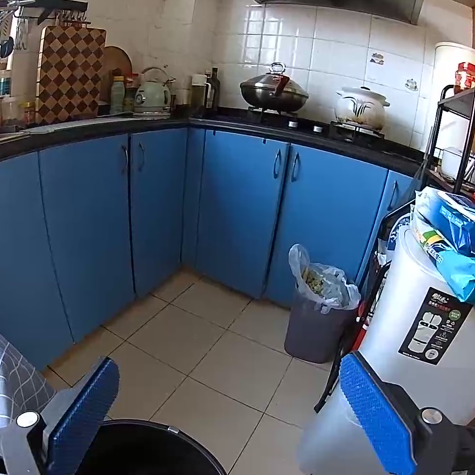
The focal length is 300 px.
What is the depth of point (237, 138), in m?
1.11
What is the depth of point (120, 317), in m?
1.22
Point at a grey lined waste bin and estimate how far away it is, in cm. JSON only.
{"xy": [314, 335], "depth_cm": 105.3}
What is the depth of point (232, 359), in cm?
110.8
